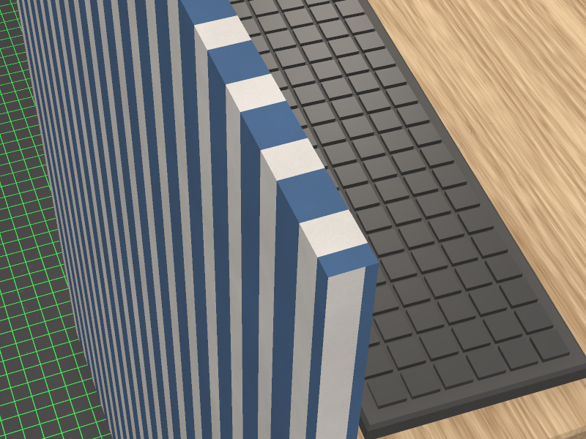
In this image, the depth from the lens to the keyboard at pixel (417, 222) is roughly 0.709 metres.
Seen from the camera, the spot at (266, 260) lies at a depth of 0.509 metres.
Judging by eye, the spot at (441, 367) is 0.636 metres from the camera.
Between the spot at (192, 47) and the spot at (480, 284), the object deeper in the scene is the spot at (480, 284).
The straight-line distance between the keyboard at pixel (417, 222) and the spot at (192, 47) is 0.224 metres.
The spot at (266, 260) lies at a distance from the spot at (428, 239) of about 0.207 metres.
